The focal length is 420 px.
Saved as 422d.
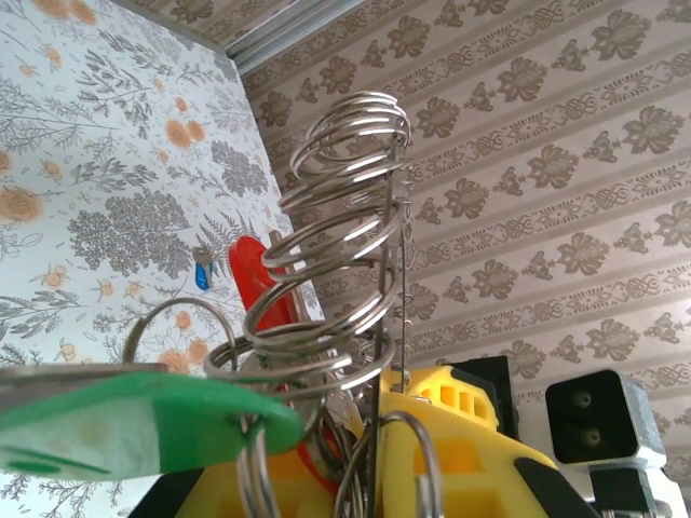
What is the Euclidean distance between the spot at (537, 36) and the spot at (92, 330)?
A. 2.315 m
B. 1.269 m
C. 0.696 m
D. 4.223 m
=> C
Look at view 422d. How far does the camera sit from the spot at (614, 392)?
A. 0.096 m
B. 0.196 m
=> B
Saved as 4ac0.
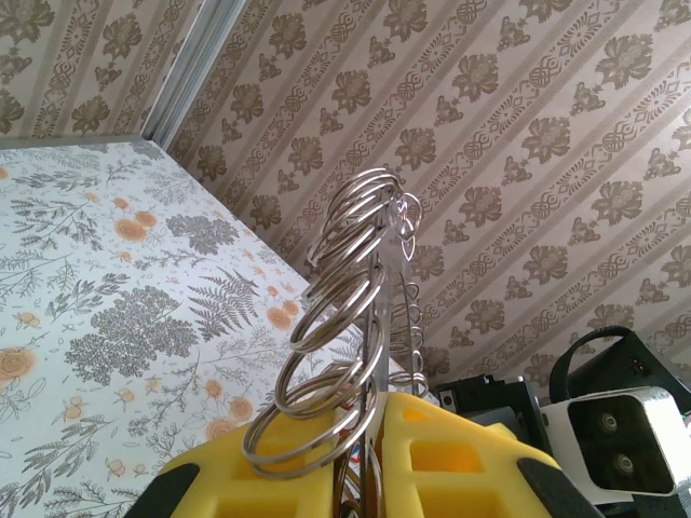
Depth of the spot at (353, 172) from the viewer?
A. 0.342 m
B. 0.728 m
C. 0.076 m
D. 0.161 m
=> B
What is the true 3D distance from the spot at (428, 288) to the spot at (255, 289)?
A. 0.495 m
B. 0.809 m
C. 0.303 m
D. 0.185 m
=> C
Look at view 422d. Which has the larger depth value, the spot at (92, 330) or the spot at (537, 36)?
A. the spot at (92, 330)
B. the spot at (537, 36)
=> B
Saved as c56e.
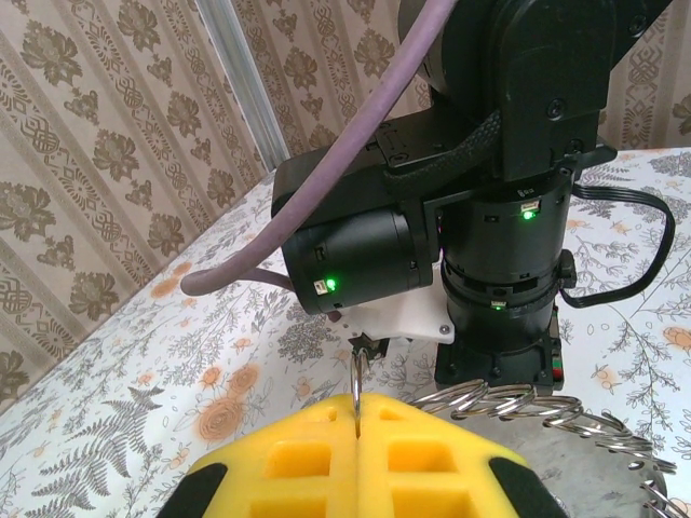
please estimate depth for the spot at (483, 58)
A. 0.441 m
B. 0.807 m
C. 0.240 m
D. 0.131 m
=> D
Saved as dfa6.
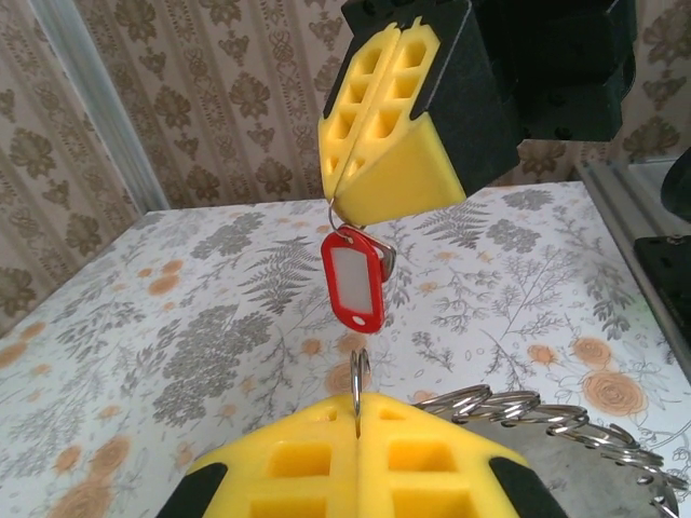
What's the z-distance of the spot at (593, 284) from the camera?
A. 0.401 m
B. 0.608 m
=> A
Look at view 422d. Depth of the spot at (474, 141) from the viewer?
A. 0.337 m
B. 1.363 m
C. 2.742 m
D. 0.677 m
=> D
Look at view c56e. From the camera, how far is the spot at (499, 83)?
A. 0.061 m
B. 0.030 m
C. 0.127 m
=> C
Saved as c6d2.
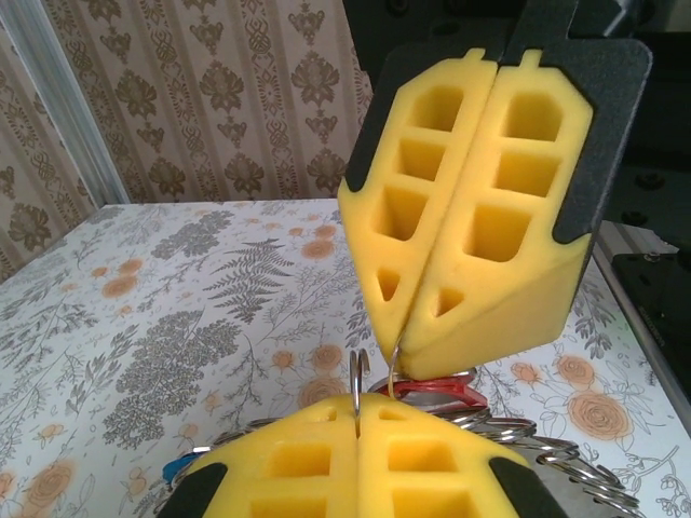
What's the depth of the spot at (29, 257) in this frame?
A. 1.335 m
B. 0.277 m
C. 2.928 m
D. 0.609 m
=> D
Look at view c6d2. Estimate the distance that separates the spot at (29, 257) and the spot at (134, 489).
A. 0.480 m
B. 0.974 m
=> A
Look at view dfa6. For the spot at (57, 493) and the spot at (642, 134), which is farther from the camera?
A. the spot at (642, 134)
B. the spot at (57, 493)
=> A
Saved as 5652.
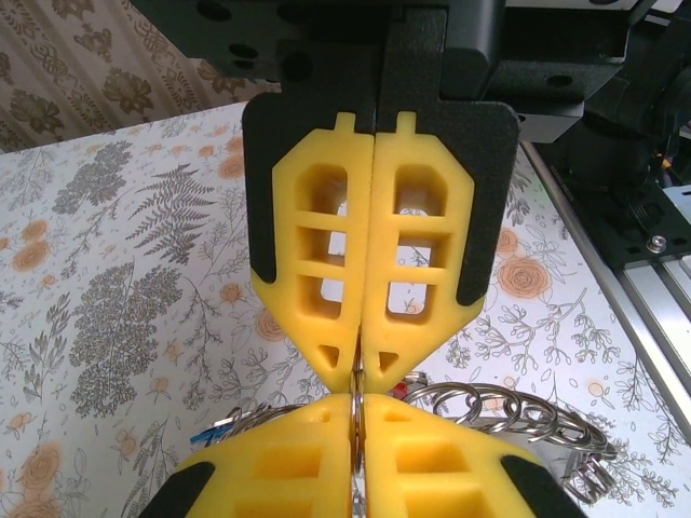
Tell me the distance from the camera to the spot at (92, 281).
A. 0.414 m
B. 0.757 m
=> A
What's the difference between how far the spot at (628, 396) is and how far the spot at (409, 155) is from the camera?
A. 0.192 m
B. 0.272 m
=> A
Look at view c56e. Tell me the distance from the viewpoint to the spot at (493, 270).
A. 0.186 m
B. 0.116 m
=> A
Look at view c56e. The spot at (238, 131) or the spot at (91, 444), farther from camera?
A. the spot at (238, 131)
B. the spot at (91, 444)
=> A
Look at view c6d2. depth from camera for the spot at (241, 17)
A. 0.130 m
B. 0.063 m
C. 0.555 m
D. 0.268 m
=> C
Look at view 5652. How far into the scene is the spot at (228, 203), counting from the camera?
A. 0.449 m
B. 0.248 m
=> A
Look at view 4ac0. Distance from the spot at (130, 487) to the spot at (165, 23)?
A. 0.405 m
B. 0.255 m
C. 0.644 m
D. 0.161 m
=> C
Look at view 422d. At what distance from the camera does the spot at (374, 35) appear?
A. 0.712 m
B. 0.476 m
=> A
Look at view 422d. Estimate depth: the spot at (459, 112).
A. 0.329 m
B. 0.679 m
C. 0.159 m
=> B
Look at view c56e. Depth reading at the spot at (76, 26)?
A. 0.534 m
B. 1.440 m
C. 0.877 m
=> A
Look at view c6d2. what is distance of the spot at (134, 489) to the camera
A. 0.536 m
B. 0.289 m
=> B
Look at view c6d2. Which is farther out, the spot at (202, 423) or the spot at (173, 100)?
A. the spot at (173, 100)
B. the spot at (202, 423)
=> A
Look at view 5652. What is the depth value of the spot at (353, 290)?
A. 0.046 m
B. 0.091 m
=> B
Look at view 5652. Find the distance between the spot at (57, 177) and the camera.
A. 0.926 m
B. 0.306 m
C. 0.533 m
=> C
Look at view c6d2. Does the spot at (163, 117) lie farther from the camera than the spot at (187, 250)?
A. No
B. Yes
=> B
